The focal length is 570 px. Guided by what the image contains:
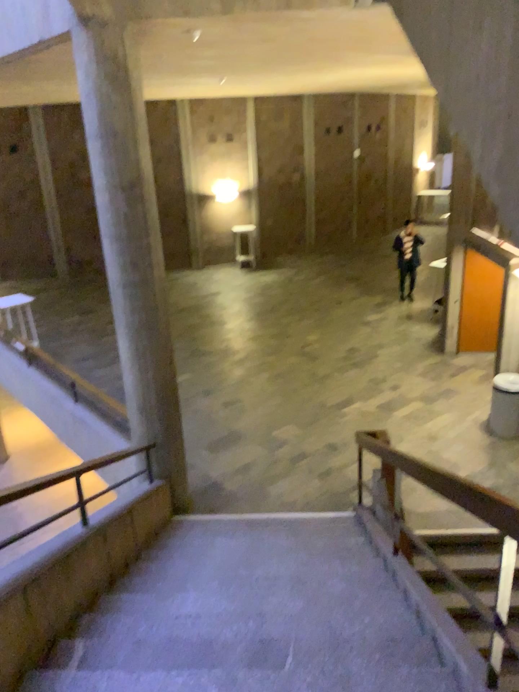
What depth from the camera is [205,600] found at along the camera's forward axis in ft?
11.1

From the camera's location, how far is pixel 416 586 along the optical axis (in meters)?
3.33

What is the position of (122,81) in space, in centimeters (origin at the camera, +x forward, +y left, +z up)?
(482, 115, 216)

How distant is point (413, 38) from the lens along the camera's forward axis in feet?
12.8

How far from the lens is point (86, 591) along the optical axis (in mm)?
3393

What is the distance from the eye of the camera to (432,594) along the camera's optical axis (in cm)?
305

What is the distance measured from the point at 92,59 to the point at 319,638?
4441 millimetres

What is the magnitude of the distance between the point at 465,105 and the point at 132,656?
3.10m

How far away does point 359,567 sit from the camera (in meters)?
3.92

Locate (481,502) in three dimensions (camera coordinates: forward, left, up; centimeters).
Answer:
(225, -87, -64)

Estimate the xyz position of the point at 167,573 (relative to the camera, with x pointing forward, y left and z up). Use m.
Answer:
(3.86, 0.61, -1.58)

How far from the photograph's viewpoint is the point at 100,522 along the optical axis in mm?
3660

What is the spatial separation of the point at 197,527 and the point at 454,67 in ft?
12.9

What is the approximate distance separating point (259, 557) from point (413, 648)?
162 cm

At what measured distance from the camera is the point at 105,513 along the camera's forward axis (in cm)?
381

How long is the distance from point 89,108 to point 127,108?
1.11 feet

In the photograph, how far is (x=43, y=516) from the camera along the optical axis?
3.15m
